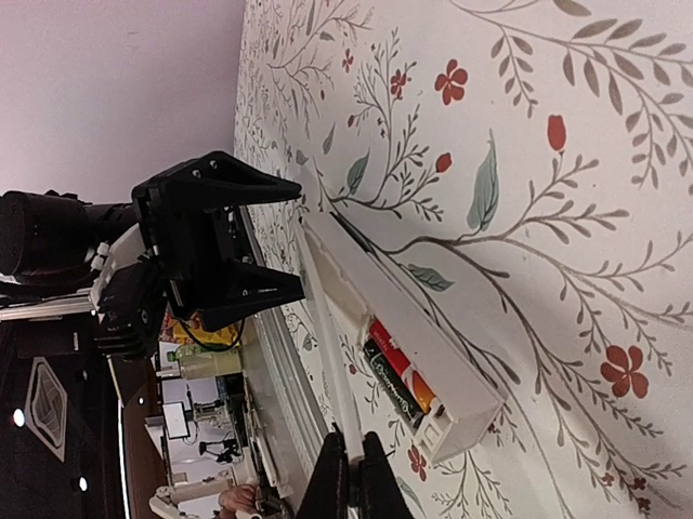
Q: Tell me which of pixel (161, 211) and pixel (244, 112) sits nearer to the lens.
A: pixel (161, 211)
Q: I want to know how far pixel (497, 416) is from the camera.
A: 111 millimetres
Q: Between pixel (615, 221) and pixel (130, 313), which is nearer the lens?
A: pixel (615, 221)
Q: Verify: pixel (453, 261) has smaller depth from the camera than pixel (489, 412). Write 1 for yes and 0 for no.
A: 0
